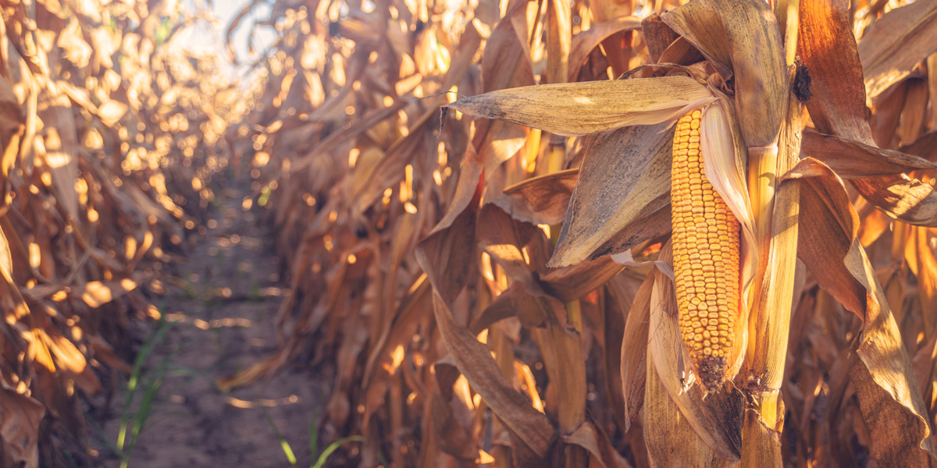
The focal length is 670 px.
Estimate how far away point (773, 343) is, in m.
0.44
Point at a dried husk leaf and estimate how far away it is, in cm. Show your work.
Position in the image: (589, 104)
Endpoints: (446, 106), (710, 98)
Span in the image = sqrt((710 - 446)^2 + (106 - 98)^2) = 264 px
Actual span: about 18.8 cm
Distance = focal length * actual span / span in the image = 670 * 18.8 / 264 = 47.7 cm
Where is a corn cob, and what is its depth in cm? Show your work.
Position in the image: (703, 258)
Endpoints: (688, 114), (716, 388)
Span in the image = sqrt((716 - 688)^2 + (388 - 114)^2) = 275 px
Actual span: about 18.1 cm
Distance = focal length * actual span / span in the image = 670 * 18.1 / 275 = 44.1 cm
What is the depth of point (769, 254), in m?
0.45
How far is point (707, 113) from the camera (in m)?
0.47
